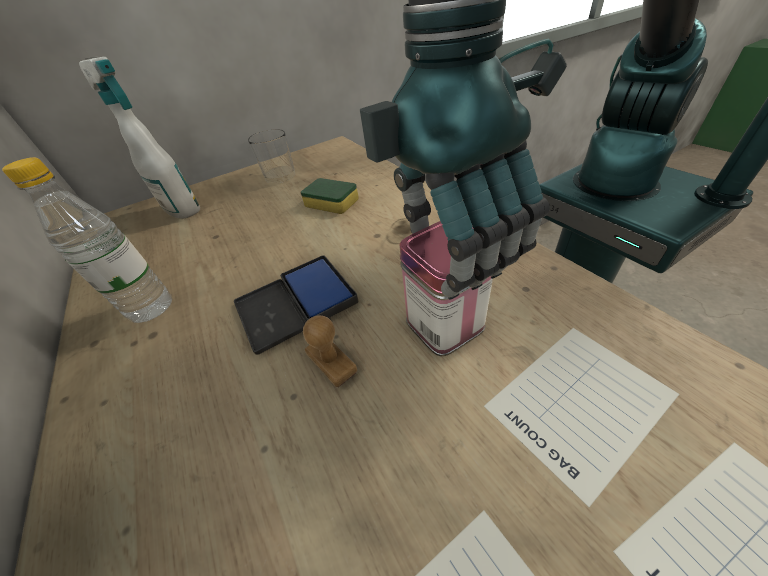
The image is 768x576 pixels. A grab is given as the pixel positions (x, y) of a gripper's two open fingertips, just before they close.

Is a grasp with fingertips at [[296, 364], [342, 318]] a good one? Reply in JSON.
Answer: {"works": true}

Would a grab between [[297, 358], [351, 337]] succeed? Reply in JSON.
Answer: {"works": true}

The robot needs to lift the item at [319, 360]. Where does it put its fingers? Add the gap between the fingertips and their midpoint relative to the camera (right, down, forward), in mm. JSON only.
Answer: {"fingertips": [[301, 356], [342, 326]], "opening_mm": 52, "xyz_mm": [-64, 55, 334]}

